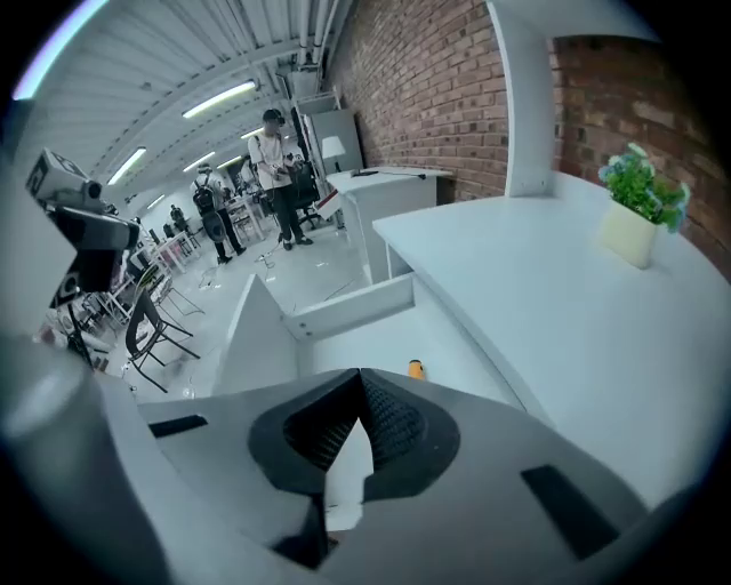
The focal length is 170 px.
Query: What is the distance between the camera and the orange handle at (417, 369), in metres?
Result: 0.268
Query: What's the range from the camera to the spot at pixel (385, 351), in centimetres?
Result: 32.7
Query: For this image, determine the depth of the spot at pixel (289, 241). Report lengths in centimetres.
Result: 222.1
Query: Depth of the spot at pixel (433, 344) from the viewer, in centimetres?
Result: 31.1
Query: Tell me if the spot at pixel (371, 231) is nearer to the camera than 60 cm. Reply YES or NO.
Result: NO
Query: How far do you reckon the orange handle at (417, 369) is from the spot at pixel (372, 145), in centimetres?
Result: 211.9
